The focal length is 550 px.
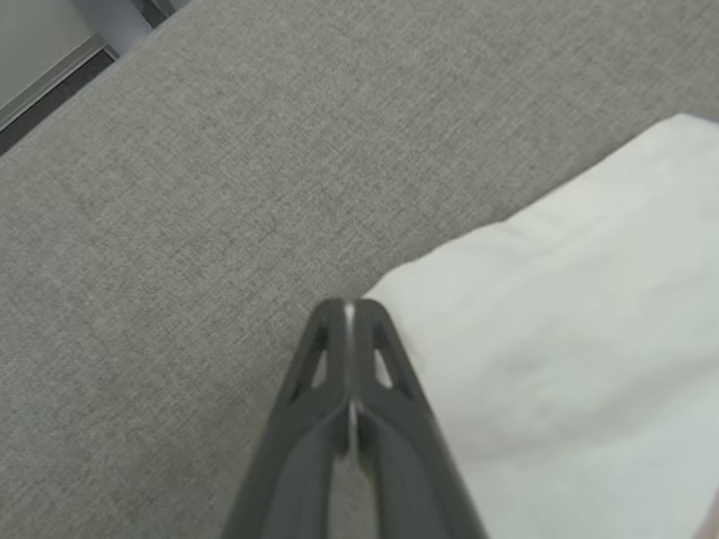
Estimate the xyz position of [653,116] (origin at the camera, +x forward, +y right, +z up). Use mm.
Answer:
(176, 96, 50)

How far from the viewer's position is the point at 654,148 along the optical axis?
0.544 feet

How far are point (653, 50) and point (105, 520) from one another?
22.0cm

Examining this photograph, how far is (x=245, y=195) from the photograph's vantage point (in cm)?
16.2

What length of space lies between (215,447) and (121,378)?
0.032 meters

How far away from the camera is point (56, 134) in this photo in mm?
171

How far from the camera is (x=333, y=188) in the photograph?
0.534 feet

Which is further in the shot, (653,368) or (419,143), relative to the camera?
(419,143)

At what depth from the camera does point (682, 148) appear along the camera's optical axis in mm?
165

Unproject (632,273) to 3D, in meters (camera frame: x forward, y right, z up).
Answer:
(0.146, 0.073, -0.001)

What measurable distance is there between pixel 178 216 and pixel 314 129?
4.9 cm

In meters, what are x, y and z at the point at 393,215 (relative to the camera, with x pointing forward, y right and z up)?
(0.161, 0.010, 0.016)

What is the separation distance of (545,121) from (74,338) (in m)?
0.154

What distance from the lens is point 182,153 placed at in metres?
0.167

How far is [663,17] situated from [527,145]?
0.251 feet

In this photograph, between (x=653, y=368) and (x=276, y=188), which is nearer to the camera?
(x=653, y=368)

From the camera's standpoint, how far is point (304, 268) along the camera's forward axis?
0.510 feet

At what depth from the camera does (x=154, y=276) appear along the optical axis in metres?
0.155

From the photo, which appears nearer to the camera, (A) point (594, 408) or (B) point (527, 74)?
(A) point (594, 408)

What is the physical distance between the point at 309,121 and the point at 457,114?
4.7 cm

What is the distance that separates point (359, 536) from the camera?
0.442 ft
